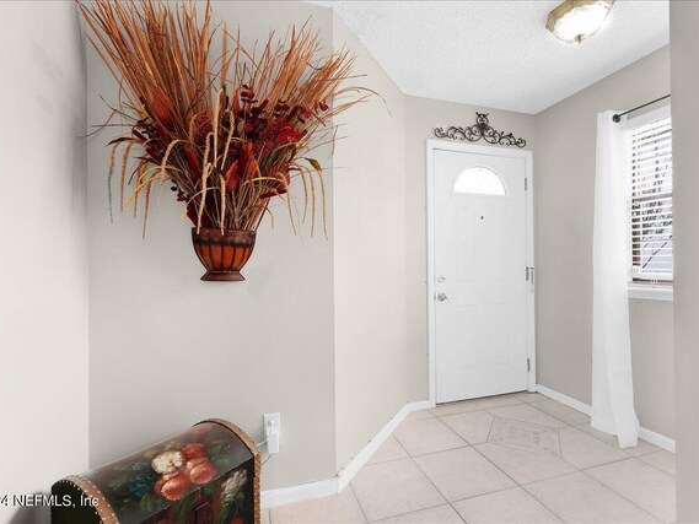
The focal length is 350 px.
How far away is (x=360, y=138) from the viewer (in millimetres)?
2034

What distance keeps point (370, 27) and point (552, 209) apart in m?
2.01

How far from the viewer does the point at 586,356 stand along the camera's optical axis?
8.56 ft

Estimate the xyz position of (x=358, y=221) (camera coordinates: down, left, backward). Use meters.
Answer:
(-0.23, -0.05, -2.01)

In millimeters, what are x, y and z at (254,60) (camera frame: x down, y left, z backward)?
(-923, 432, -1634)

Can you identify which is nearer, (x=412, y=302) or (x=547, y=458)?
(x=547, y=458)

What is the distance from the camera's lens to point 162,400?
153 cm

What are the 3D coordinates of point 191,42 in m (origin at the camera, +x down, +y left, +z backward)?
(-0.79, 0.57, -1.29)

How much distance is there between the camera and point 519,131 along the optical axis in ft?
9.96

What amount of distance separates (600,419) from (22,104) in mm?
3239

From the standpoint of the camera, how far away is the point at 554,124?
9.50 ft

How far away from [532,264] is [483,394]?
1196 millimetres

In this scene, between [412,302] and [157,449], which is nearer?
[157,449]

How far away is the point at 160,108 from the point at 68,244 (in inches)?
22.9

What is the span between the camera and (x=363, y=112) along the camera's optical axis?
2.05 m

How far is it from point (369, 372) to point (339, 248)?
81 cm

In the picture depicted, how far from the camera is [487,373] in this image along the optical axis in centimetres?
295

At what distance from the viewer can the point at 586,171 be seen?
2.60 metres

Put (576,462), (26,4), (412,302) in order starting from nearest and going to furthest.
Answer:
(26,4) → (576,462) → (412,302)

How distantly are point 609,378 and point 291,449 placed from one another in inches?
78.2

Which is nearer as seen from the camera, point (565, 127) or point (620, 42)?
point (620, 42)

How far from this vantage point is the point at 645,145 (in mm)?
2220

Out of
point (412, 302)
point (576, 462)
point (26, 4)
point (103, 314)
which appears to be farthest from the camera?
point (412, 302)
